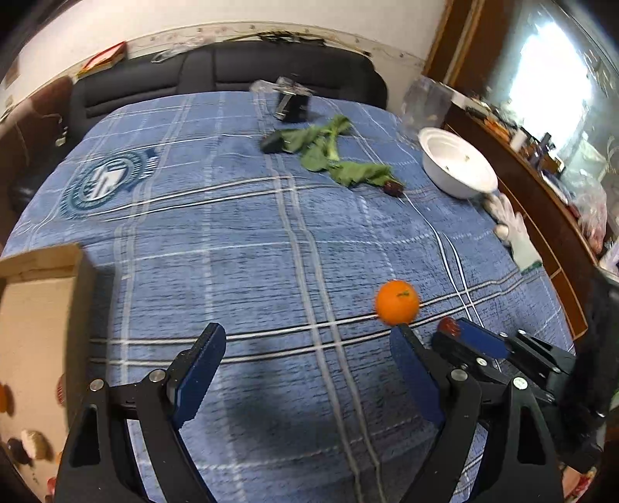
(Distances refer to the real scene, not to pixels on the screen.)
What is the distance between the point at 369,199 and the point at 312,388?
0.200 metres

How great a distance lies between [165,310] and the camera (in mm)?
148

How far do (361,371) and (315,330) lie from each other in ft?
0.145

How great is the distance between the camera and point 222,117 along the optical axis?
337 millimetres

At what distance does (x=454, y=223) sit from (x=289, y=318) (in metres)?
0.239

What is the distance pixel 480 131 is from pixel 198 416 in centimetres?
103.1

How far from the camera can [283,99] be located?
1.059 feet

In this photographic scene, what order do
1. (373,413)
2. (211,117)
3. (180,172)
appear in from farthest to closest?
(211,117), (180,172), (373,413)

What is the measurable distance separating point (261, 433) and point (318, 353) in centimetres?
6.7

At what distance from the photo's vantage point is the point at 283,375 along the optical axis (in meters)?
0.140

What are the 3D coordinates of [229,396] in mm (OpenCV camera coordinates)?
(-49, 84, 125)

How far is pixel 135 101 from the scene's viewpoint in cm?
75.6

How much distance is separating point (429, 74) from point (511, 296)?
128.1 centimetres

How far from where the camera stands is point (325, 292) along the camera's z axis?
18.1 centimetres

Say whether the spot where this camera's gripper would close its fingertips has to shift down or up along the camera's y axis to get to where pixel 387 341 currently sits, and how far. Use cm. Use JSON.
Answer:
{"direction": "down", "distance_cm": 2.7}

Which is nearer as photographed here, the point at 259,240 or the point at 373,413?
the point at 373,413

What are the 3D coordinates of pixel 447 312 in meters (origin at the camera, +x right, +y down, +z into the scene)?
(0.129, 0.048, 0.190)

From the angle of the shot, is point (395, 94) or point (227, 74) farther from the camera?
point (395, 94)

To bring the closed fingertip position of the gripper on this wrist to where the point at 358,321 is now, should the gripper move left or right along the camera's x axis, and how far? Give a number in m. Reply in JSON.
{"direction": "right", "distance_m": 0.038}

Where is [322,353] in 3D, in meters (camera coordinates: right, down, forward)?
(0.010, 0.063, 0.154)

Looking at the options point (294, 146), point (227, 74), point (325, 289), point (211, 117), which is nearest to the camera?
point (325, 289)

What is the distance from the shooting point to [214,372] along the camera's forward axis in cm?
9.2

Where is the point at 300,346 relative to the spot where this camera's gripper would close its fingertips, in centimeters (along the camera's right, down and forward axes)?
(-0.5, 2.3, 2.3)

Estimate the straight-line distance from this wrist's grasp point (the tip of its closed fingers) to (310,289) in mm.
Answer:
51

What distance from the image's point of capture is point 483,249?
24.8cm

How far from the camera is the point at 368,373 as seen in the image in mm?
149

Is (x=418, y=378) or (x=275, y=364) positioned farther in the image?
(x=275, y=364)
